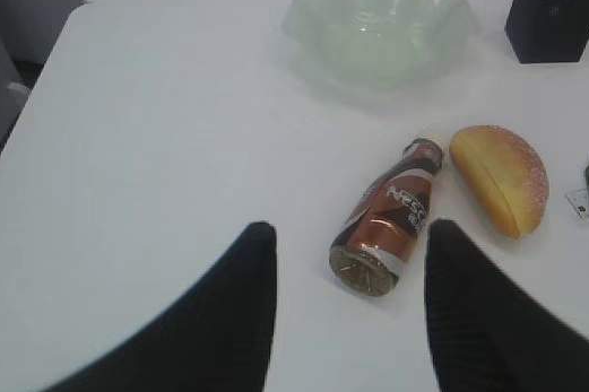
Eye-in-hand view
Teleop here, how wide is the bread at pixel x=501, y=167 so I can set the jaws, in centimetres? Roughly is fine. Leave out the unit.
6
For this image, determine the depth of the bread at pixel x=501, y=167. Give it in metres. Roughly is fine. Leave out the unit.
0.47
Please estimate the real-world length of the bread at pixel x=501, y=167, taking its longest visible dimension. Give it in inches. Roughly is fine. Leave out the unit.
4
